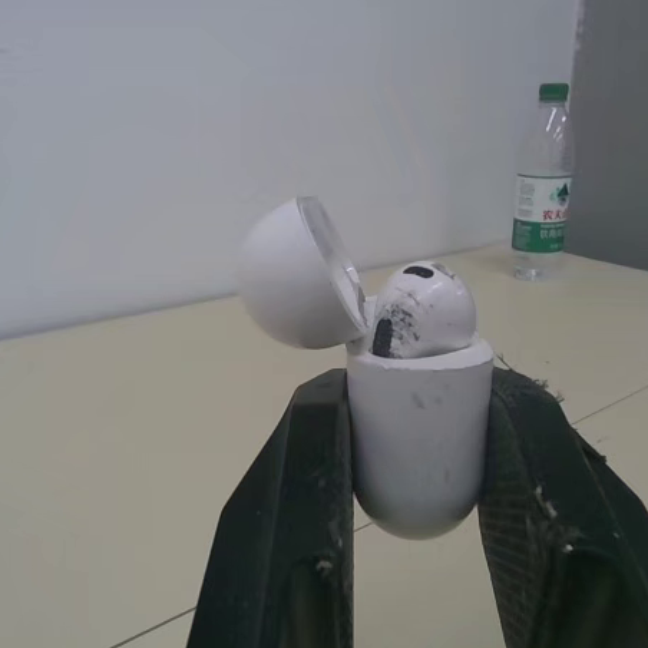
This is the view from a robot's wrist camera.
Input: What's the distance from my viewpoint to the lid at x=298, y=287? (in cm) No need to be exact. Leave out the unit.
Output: 7
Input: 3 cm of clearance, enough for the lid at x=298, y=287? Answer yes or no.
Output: Yes.
